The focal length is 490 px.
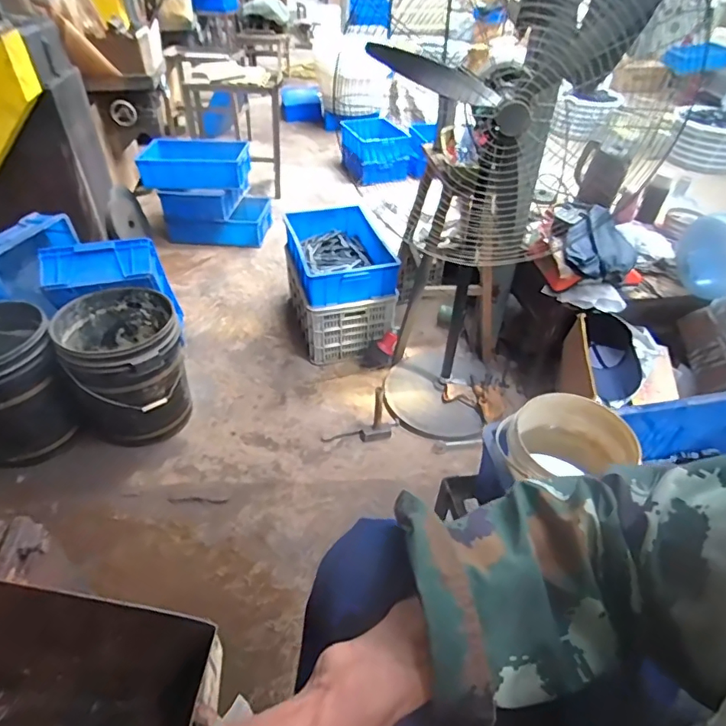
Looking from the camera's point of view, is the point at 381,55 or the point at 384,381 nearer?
the point at 381,55

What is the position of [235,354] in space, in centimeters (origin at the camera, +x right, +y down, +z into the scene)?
(-57.7, -4.0, 223.4)

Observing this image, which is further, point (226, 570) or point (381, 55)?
point (226, 570)

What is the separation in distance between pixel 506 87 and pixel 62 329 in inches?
59.21

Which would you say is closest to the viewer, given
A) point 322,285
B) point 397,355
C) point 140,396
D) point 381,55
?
point 381,55

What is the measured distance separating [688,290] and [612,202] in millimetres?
706

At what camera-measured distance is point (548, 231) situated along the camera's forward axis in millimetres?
1918

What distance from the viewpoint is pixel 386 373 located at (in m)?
2.116

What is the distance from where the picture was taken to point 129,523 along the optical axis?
1529 mm

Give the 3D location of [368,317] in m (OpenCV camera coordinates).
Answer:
(0.024, -0.191, 2.070)

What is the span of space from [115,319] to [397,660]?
1.776m

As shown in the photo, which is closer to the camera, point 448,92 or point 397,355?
point 448,92

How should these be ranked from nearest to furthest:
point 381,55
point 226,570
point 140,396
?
point 381,55 < point 226,570 < point 140,396

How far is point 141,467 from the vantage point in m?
1.727

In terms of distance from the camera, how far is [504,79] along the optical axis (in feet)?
3.743

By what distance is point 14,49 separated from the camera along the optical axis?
192.8 centimetres

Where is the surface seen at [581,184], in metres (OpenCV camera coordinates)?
(1.032, -0.844, 2.328)

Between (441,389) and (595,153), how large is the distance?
119.5 cm

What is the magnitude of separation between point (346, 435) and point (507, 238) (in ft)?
3.465

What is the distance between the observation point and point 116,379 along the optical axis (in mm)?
1570

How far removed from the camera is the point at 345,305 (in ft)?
6.490

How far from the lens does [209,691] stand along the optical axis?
522 mm

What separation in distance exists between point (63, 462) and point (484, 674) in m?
1.830
